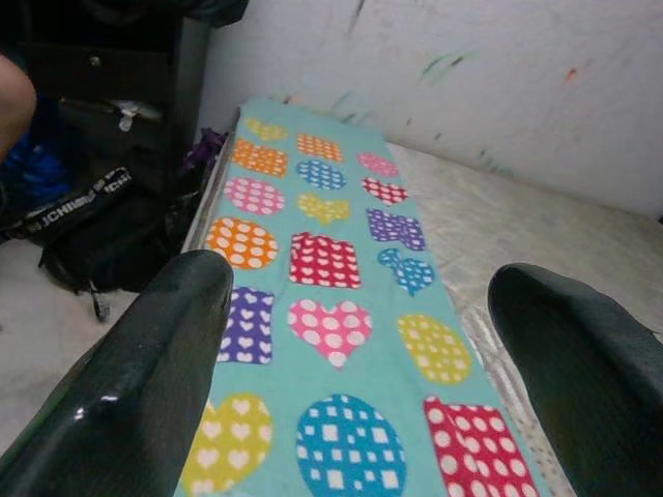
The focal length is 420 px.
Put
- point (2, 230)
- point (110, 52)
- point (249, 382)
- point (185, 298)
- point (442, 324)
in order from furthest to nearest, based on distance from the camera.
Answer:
point (2, 230)
point (110, 52)
point (442, 324)
point (249, 382)
point (185, 298)

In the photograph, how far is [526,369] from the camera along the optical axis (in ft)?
0.29

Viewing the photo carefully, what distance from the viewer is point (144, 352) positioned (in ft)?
0.20

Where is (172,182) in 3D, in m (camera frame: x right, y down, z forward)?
(-0.408, -0.165, 1.052)

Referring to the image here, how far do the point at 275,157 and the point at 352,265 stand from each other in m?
0.40

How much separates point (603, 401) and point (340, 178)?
1.02 metres

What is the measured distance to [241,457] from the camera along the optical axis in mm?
430

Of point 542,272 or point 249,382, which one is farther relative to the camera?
point 249,382

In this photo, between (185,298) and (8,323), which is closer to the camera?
(185,298)

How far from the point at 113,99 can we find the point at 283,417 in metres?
0.86

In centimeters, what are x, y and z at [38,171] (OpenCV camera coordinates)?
(-79.2, -20.6, 111.5)

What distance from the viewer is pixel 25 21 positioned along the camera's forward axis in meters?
0.87

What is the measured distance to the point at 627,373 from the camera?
0.06 metres

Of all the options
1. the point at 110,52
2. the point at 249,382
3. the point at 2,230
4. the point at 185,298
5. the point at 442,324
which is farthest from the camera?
the point at 2,230

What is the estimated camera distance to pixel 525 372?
8.9 cm

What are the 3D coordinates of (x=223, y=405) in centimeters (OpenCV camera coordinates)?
(-12.5, 17.6, 46.7)

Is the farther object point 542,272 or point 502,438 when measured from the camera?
point 502,438

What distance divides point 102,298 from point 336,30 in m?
1.01

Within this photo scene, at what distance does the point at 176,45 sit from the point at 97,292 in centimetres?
61.7

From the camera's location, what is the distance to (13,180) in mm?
1059

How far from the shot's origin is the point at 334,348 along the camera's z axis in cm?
59.3

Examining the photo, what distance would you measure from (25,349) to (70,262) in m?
0.23

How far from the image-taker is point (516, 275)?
0.09m
